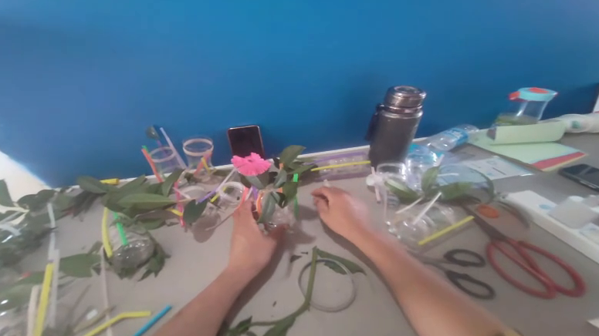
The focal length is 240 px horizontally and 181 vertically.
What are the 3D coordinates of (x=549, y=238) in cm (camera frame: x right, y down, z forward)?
(41.4, 14.8, 49.3)

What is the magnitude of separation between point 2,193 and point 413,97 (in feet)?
2.831

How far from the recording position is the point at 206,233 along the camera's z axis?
1.571 ft

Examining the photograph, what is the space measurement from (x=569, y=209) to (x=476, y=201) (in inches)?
4.71

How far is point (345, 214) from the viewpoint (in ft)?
1.413

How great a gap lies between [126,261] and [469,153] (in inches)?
32.41

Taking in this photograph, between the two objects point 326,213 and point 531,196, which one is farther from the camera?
point 531,196

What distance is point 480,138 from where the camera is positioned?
30.03 inches

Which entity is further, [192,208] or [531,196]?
[531,196]

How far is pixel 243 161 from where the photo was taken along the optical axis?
0.309 meters

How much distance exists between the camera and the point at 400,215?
45.8cm

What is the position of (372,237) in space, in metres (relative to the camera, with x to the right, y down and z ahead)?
(0.106, 0.135, 0.411)

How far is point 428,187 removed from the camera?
1.816 feet

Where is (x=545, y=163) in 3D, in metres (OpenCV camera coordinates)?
(0.586, -0.023, 0.665)

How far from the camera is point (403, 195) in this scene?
21.00 inches

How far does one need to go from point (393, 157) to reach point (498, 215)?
228mm

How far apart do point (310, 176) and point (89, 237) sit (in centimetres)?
48.6

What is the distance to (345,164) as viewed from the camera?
58.8cm

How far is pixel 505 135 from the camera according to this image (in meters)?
0.705

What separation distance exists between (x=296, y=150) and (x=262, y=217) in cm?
14.3
